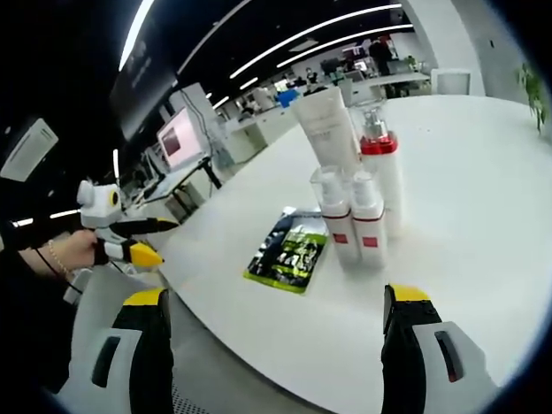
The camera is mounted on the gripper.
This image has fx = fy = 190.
Going straight from the spot at (264,74) to the red collar at (379,146) covers 551.8 centimetres.
In this photo, of the red collar at (379,146) and the flat green-and-black sachet at (292,251), the one closer to the camera is the red collar.
As for the tall white tube at (325,126) and the spot at (154,333), the farther away is the tall white tube at (325,126).
The vector from the flat green-and-black sachet at (292,251) to the tall white tube at (325,126) has a length of 18.0 centimetres.
The spot at (337,218) and the spot at (264,74) differ in depth, and the closer of them is the spot at (337,218).
The direct distance between the spot at (306,327) and the spot at (341,290) works out to 5.8 centimetres.
The camera sees the spot at (341,290) at a depth of 19.1 centimetres.
